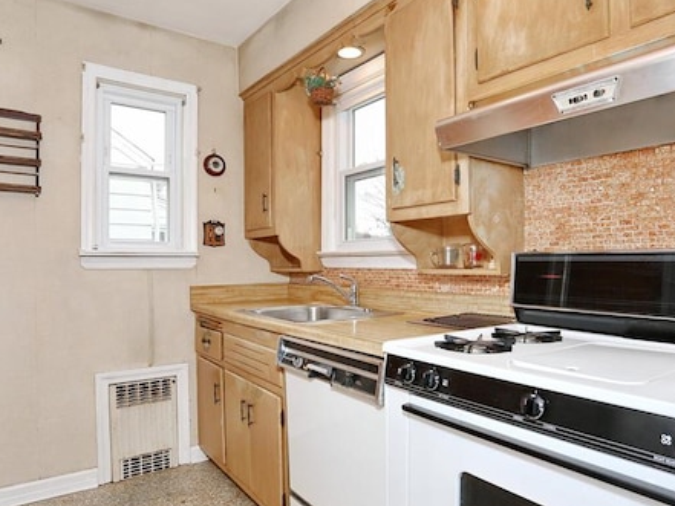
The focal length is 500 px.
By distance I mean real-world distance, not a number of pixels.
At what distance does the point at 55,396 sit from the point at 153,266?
2.81ft

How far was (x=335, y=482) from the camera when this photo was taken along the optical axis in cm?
175

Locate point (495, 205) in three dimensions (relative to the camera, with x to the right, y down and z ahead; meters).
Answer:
(0.60, -0.18, 1.86)

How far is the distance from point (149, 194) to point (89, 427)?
137 centimetres

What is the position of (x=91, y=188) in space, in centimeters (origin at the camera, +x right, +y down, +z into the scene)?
(-136, -35, 285)

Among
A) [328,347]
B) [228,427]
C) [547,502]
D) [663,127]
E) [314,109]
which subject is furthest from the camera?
[314,109]

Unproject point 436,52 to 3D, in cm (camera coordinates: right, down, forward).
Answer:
(38, -76, 190)

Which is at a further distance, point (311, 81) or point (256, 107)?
point (256, 107)

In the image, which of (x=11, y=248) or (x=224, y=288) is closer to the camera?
(x=11, y=248)

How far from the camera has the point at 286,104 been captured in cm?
305

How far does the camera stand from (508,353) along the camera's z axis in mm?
1323

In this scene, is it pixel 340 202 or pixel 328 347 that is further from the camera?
pixel 340 202

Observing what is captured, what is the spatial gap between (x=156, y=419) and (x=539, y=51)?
2766mm

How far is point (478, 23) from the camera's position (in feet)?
5.71

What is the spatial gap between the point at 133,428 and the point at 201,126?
1879 mm

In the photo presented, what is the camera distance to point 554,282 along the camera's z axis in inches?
67.2

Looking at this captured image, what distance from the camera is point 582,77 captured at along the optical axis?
4.10ft

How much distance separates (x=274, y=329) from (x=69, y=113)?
1.75 m

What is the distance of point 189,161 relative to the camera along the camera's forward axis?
10.4 ft

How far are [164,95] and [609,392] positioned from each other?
9.79ft

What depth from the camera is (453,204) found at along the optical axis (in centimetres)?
185

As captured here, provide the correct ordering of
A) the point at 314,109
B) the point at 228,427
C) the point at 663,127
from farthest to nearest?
1. the point at 314,109
2. the point at 228,427
3. the point at 663,127

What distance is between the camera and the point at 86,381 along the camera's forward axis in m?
2.81
